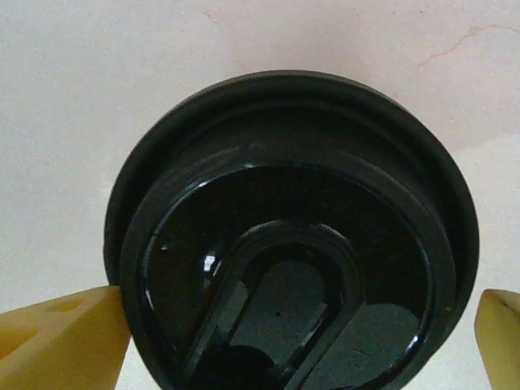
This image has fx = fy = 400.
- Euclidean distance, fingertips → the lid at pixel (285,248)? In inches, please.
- 1 inch.
